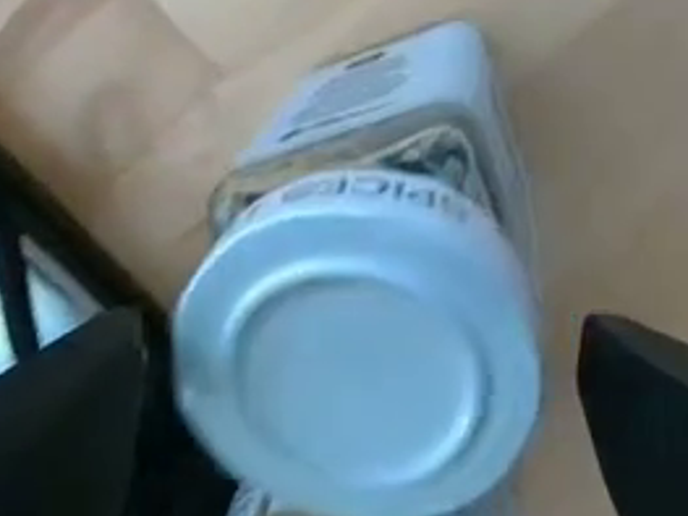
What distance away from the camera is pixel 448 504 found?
100mm

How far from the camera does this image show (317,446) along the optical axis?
0.10 m

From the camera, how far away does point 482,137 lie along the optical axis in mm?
123

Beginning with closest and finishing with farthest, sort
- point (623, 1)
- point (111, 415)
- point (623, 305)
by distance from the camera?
point (111, 415) → point (623, 1) → point (623, 305)

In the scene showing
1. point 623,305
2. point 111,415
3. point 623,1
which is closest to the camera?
point 111,415

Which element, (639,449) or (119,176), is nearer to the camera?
(639,449)

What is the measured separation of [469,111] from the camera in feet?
0.41

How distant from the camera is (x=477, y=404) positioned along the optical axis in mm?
94

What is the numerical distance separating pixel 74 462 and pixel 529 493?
185 millimetres

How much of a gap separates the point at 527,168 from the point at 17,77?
12.9 centimetres

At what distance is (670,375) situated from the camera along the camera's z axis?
8.9 centimetres

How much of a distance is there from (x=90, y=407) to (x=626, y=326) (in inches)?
2.45

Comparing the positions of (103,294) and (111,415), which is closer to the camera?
(111,415)

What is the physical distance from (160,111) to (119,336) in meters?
0.12

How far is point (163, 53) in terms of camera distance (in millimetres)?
201

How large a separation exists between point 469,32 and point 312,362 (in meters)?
0.11

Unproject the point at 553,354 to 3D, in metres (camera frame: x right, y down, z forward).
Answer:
(0.052, 0.024, 0.222)

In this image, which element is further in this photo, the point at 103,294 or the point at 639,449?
the point at 103,294

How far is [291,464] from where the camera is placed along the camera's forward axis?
0.336 feet

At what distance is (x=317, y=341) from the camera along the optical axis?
95 mm

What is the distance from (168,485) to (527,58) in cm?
13.6

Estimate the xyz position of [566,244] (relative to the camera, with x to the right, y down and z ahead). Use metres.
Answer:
(0.053, -0.003, 0.209)

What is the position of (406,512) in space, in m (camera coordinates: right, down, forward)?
(0.007, 0.029, 0.101)
